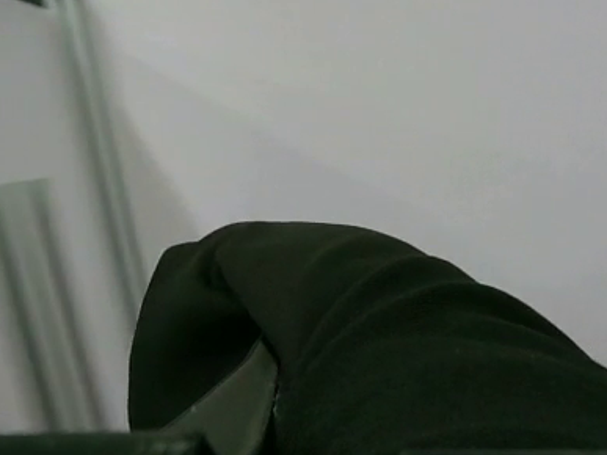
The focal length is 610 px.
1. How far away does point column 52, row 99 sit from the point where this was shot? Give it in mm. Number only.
658
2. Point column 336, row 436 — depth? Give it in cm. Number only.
7.4
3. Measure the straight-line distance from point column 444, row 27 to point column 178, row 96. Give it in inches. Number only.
11.6
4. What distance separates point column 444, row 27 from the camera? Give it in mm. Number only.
624
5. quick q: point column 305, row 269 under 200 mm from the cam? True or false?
true
